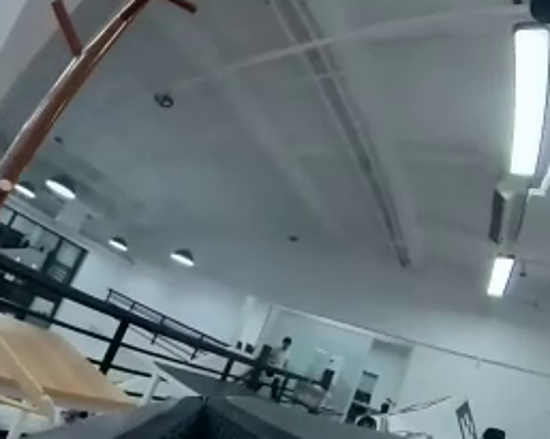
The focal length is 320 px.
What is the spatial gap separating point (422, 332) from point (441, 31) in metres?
4.21

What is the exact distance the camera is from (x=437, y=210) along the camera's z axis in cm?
376.6

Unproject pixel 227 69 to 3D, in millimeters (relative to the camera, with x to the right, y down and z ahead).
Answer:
(-386, -1379, 2820)

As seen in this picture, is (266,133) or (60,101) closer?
(60,101)

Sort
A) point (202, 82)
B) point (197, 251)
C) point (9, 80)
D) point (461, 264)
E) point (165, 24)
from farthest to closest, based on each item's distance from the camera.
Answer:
point (197, 251)
point (461, 264)
point (202, 82)
point (165, 24)
point (9, 80)

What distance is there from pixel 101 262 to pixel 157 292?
1.13 meters

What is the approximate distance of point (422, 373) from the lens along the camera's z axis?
4604 mm

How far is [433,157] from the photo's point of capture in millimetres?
3054

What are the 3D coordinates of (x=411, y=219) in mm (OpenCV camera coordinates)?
(1739, -10, 4126)

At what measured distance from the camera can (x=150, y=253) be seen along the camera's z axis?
17.599ft

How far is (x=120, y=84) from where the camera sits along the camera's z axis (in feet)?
11.06

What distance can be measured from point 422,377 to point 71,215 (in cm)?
624.1

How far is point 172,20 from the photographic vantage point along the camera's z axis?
247.1 cm

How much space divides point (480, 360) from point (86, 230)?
6504mm

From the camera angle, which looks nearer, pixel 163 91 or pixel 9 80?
pixel 9 80

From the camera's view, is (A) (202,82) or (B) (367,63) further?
(A) (202,82)

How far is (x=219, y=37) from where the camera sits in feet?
8.38

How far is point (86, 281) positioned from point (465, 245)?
228.97 inches

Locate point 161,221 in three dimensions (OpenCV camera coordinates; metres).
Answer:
(-1.990, 0.025, 5.468)

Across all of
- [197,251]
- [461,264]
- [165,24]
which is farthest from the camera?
[197,251]

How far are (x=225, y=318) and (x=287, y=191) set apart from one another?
2412 mm

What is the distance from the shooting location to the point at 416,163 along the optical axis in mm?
3218

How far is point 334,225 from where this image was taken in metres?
5.00
